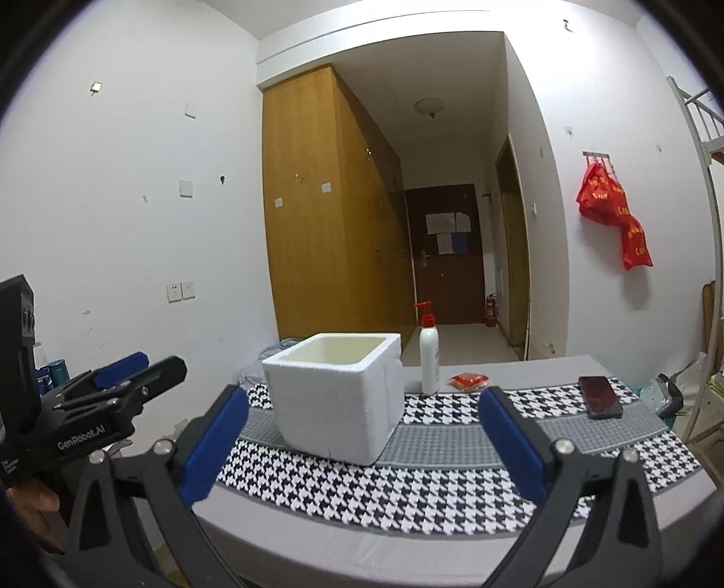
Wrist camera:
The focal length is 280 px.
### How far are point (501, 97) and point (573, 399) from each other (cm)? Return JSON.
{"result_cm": 243}

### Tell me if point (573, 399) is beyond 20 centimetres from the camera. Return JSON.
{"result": true}

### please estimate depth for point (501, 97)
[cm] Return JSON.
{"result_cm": 162}

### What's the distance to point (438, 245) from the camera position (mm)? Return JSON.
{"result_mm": 3901}

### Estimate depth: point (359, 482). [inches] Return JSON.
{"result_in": 13}

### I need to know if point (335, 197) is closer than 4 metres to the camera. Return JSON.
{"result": true}

